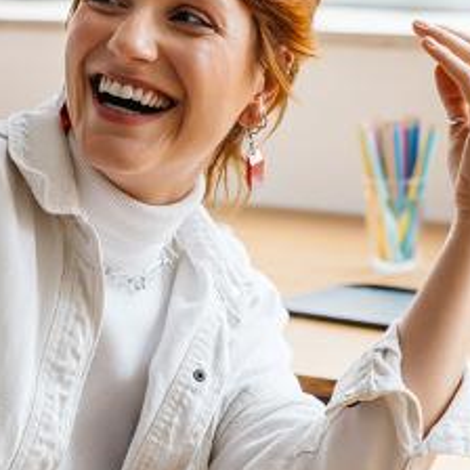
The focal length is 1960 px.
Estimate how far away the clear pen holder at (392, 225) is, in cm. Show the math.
Endpoints: (378, 181), (378, 271)
Real size ≈ 11.4 cm
Apparent size = 271 - 181 = 90 px
Distance from the camera = focal length * real size / apparent size = 1960 * 11.4 / 90 = 248.3 cm
